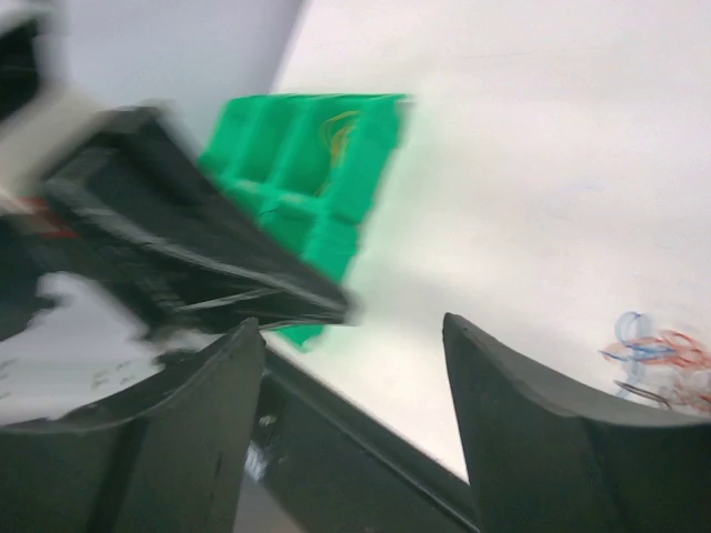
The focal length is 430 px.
1. Looking at this photo, would you say the surface at (x=246, y=154) is nearer to the camera than the surface at (x=591, y=60)?
no
2. Determine the distance from the surface at (x=193, y=247) to the surface at (x=381, y=23). Report lengths in inches. Digits only.
24.1
3. Judging from the image, how far is the surface at (x=420, y=390) from the surface at (x=591, y=60)? Report lengths in inches. Digits only.
14.8
4. please estimate depth for the surface at (x=381, y=23)
Report lengths in inches. Digits only.
25.7
5. How far into the scene is the surface at (x=154, y=171), counting from the camera? Report lengths in inches. Digits only.
6.9
